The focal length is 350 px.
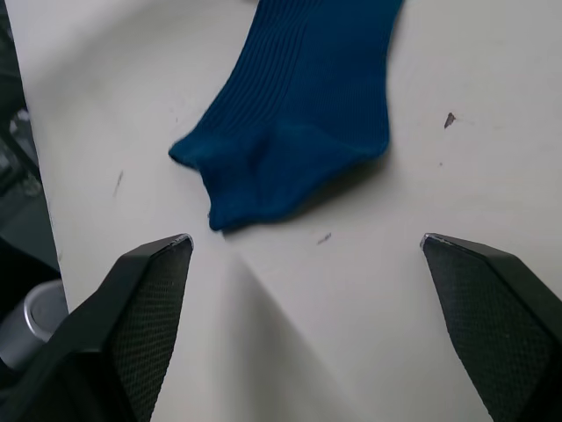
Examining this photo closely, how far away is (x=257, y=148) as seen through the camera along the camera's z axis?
0.14m

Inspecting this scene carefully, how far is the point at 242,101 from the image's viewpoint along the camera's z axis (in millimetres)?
162

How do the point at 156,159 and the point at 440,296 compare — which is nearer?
the point at 440,296

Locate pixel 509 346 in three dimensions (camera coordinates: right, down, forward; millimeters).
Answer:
(45, 27, 66)

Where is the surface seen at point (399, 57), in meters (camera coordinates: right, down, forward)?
(0.050, -0.064, 0.143)

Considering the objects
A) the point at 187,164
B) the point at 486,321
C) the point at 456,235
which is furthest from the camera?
the point at 187,164

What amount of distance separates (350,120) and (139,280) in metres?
0.10

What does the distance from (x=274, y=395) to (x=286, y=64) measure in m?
0.14

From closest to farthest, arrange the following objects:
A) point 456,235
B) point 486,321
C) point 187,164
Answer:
point 486,321 → point 456,235 → point 187,164

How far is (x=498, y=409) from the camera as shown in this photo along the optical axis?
0.07 metres

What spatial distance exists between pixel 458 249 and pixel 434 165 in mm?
44

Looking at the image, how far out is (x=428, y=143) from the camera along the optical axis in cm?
12.1

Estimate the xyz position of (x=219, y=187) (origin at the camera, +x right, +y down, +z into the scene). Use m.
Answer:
(-0.025, -0.009, 0.139)

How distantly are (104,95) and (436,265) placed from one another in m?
0.23

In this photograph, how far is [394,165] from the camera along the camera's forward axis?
0.12 m

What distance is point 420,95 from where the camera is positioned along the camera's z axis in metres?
0.13

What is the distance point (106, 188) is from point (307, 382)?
0.14 metres

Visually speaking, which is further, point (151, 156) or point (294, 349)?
point (151, 156)

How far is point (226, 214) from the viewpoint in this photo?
13.2 centimetres

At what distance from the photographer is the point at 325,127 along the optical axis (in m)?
0.14

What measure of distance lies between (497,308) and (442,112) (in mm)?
80

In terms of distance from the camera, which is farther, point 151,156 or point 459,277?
point 151,156

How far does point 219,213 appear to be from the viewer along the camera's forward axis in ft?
0.44
